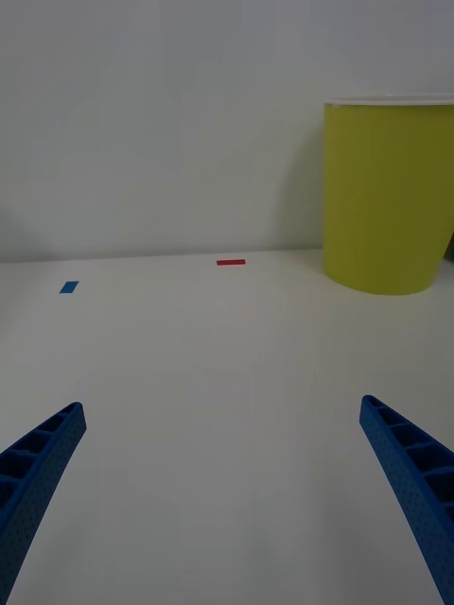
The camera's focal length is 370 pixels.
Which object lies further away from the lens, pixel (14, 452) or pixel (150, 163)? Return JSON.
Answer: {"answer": "pixel (150, 163)"}
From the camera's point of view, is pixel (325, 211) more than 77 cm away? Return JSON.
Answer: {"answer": false}
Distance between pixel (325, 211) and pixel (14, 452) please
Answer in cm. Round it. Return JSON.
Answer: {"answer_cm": 47}
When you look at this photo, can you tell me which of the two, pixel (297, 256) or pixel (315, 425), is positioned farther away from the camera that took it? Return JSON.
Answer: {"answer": "pixel (297, 256)"}
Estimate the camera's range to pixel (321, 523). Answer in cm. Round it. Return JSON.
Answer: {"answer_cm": 23}
